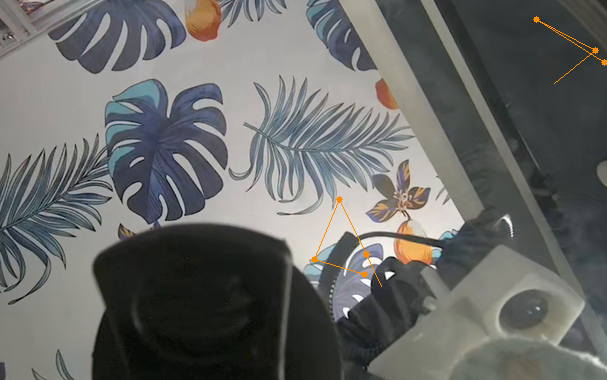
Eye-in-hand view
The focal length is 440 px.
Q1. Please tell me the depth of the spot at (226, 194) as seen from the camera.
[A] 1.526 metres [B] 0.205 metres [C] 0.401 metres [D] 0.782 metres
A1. D

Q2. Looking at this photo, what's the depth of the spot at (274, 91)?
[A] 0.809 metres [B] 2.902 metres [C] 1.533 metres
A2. A

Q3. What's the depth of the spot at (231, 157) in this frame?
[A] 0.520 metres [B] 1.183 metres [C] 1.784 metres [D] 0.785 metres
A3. D

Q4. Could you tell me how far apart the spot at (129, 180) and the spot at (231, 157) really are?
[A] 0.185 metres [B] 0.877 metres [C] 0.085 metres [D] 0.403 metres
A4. A

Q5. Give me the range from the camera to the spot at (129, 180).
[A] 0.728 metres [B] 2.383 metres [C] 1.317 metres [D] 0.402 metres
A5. A

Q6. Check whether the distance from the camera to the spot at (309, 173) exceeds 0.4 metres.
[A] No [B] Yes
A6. B

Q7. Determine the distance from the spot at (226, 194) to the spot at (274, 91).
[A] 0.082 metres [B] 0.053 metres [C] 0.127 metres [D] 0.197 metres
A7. D

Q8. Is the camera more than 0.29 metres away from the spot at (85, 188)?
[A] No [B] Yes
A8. B

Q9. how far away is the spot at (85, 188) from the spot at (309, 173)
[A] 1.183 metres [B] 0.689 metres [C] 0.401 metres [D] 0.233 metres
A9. C

